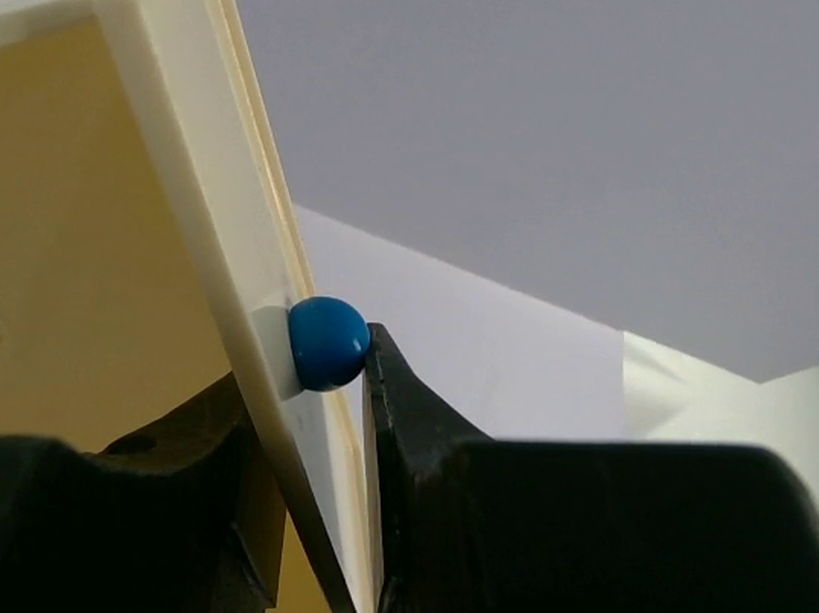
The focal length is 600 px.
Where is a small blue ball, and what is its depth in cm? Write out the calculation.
Location: (328, 330)
Opposite edges: (324, 297), (338, 387)
Size in the image = sqrt((338 - 324)**2 + (387 - 297)**2) = 91 px
Real size ~ 1.9 cm
Depth = focal length * real size / size in the image = 600 * 1.9 / 91 = 12.5 cm
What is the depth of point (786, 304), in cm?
79.8
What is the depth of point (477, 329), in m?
0.79
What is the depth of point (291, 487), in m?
0.10
